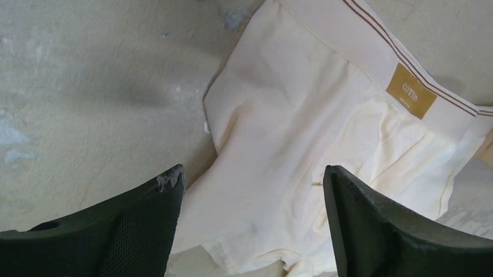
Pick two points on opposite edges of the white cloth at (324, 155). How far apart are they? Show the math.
True size ≈ 23.5 cm
Edge pixels: (258, 268), (394, 37)
Size in pixels = √((394 - 258)² + (268 - 37)²) = 268 px
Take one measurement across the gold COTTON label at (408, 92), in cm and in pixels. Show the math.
True size ≈ 2.3 cm
Edge pixels: (400, 102), (419, 81)
Size in pixels = √((419 - 400)² + (102 - 81)²) = 28 px
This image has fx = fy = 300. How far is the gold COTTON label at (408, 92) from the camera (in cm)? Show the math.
Depth = focal length · true size / size in pixels = 300 · 2.3 / 28 = 24.6 cm
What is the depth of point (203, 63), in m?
0.17
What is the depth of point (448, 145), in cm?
31.2
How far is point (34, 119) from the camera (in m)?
0.15
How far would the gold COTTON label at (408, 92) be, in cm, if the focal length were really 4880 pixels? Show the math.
Depth = focal length · true size / size in pixels = 4880 · 2.3 / 28 = 400.9 cm
